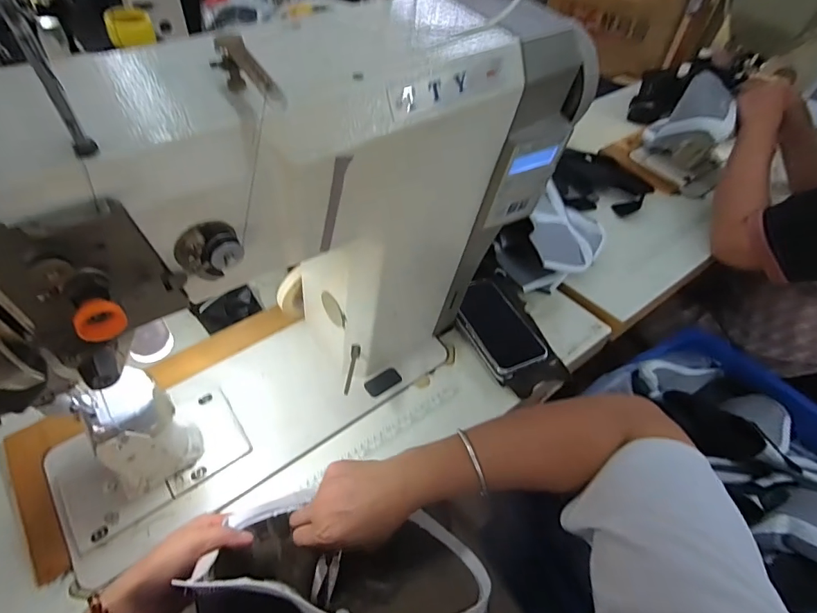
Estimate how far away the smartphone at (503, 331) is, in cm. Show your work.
Edge pixels: (471, 282), (531, 366)
Actual size across the line of sight ~ 15.5 cm
Size in pixels = sqrt((531 - 471)**2 + (366 - 282)**2) = 103 px
Focal length ~ 430 px
Depth = focal length * actual size / size in pixels = 430 * 15.5 / 103 = 64.7 cm
